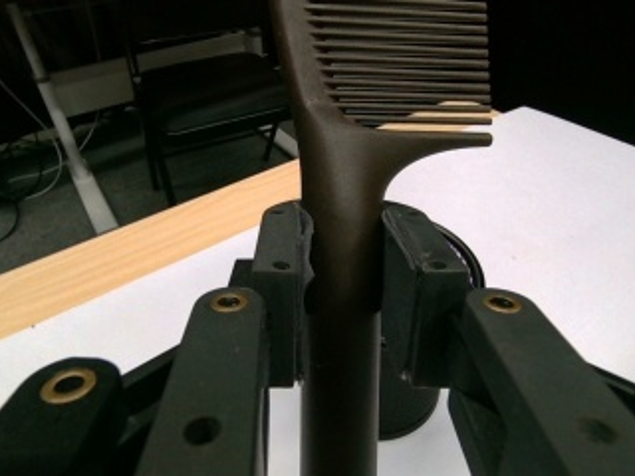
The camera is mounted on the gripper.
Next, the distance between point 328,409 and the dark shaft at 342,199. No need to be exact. 5 cm
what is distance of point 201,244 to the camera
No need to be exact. 40 cm
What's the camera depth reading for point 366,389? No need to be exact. 10 cm
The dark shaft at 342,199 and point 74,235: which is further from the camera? Point 74,235
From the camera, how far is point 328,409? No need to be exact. 10 cm
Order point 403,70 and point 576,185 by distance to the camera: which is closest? Point 403,70
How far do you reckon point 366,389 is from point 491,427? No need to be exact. 4 cm
